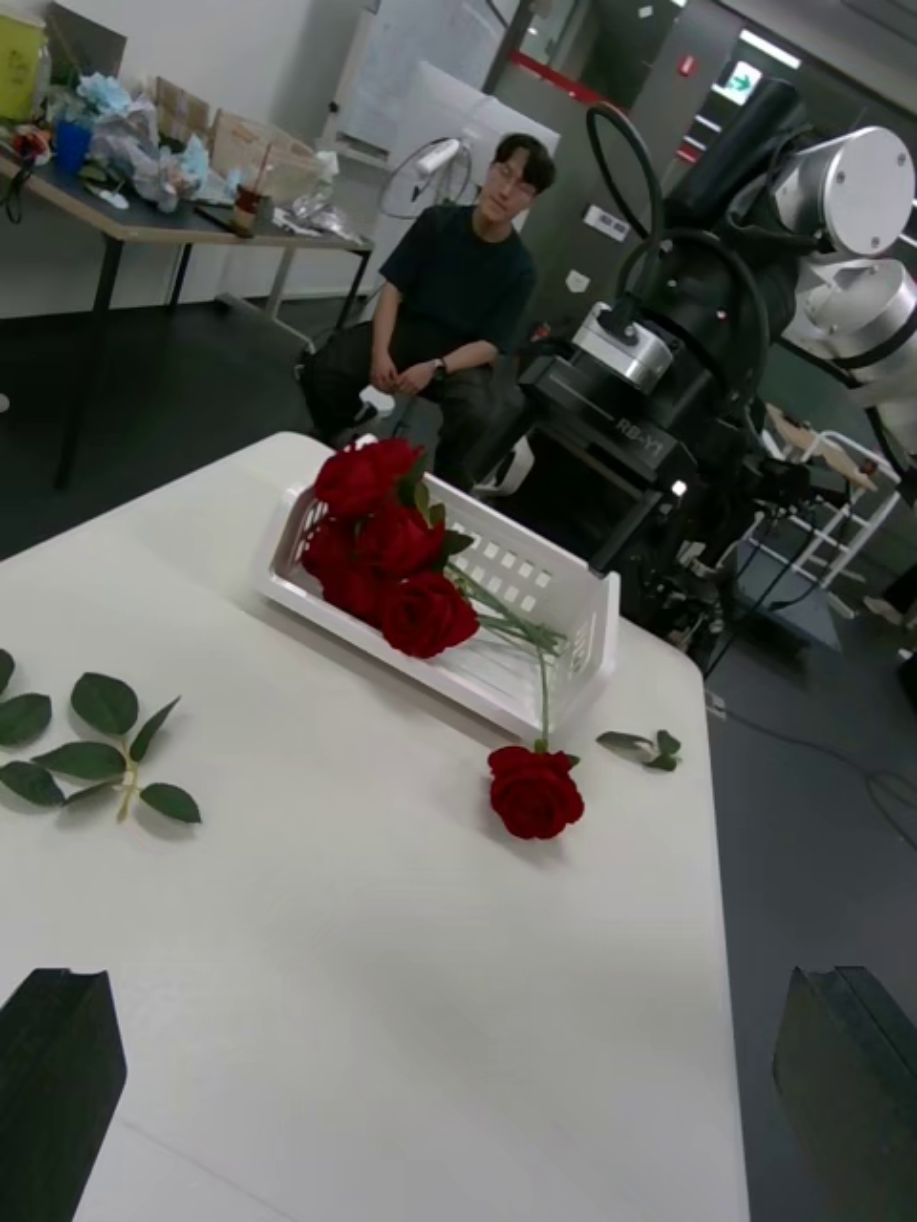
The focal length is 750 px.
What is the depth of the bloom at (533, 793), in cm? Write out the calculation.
Real size ≈ 7.4 cm
Endpoints: (491, 795), (577, 791)
Size in pixels = √((577 − 491)² + (795 − 791)²) = 86 px
Distance from the camera = focal length × real size / size in pixels = 750 × 7.4 / 86 = 64.5 cm
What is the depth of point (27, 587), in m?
0.634
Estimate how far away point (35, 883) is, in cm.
44.3
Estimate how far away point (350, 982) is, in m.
0.483
